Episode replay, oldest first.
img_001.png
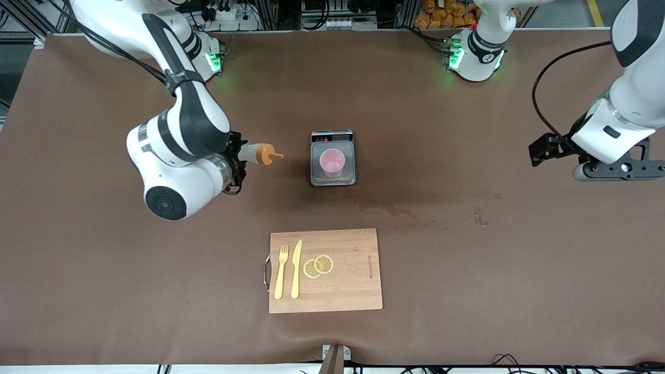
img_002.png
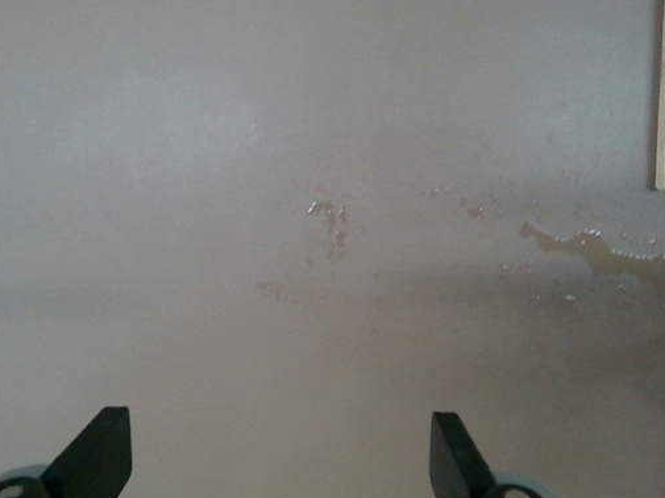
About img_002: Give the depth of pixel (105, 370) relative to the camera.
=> around 59.3 centimeters
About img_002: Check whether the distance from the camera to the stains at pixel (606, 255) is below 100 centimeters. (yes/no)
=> yes
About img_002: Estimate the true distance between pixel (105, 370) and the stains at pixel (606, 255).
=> around 57.6 centimeters
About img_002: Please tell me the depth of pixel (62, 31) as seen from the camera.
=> around 52.5 centimeters
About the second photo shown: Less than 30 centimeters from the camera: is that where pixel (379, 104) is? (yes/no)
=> no
